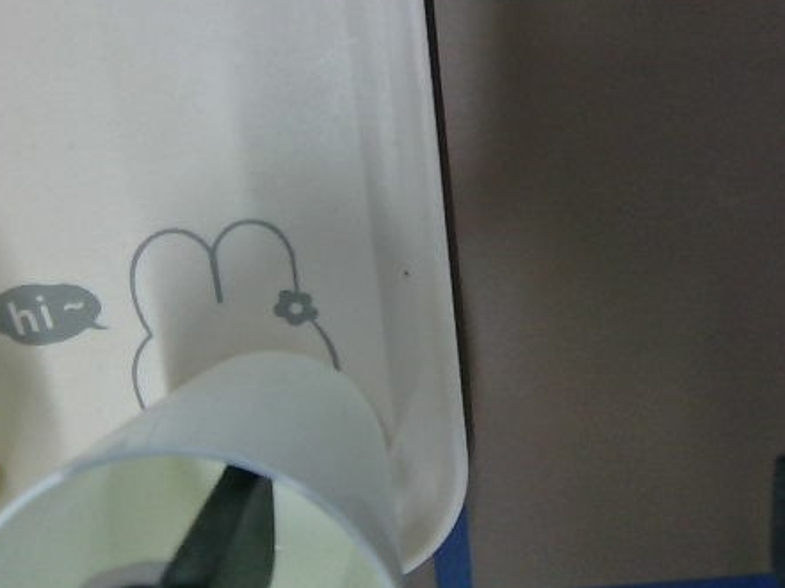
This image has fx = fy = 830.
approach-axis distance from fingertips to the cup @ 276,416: 18 mm.
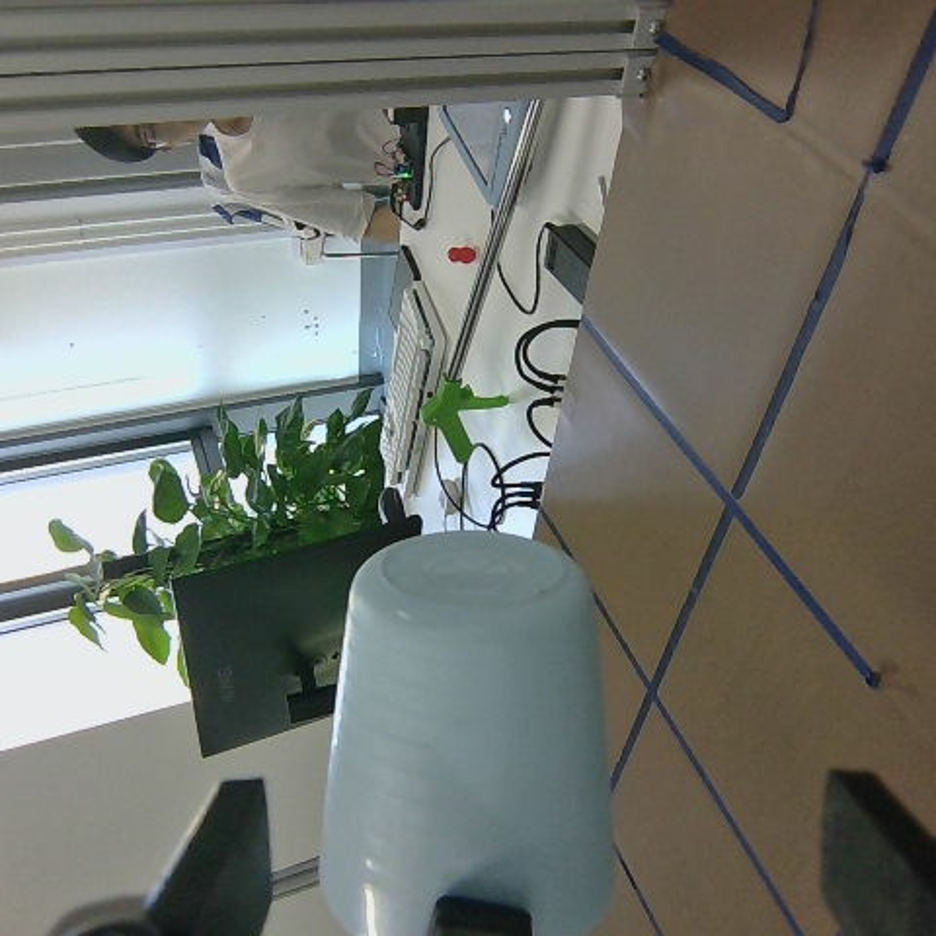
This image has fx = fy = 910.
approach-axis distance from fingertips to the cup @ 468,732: 49 mm.
